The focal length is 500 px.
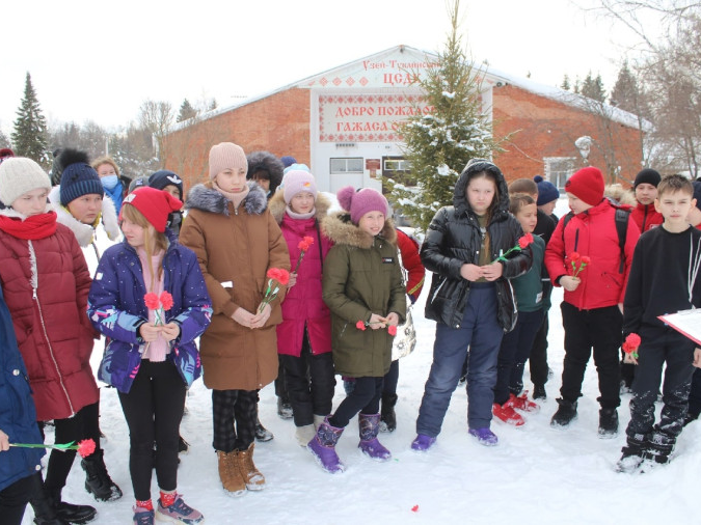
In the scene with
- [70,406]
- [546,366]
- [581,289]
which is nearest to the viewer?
[70,406]

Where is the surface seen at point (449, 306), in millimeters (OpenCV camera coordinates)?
(761, 341, 3847)

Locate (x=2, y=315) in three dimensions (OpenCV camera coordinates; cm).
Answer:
(-167, 26, 235)

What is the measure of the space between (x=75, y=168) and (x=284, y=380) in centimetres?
238

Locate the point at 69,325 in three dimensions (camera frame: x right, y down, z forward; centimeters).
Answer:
(-161, 36, 281)

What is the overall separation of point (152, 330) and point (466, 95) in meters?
8.11

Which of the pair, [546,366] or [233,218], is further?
[546,366]

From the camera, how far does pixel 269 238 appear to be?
11.2 feet

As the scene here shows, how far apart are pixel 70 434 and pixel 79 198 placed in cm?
152

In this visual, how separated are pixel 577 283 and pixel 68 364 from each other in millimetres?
3618

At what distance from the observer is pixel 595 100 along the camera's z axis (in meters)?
18.9

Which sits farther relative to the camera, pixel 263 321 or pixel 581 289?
pixel 581 289

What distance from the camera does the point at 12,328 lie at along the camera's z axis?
244cm

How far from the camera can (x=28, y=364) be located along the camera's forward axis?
2670mm

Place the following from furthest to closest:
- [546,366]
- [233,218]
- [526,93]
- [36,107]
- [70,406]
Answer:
[36,107] → [526,93] → [546,366] → [233,218] → [70,406]

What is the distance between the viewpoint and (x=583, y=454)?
3753mm

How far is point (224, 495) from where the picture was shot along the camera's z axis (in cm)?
326

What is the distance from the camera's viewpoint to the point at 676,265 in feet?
11.3

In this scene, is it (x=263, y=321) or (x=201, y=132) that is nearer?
(x=263, y=321)

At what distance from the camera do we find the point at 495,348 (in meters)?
3.99

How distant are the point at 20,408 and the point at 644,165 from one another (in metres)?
20.7

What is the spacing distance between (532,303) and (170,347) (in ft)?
10.2

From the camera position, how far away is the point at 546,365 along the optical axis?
4867 millimetres
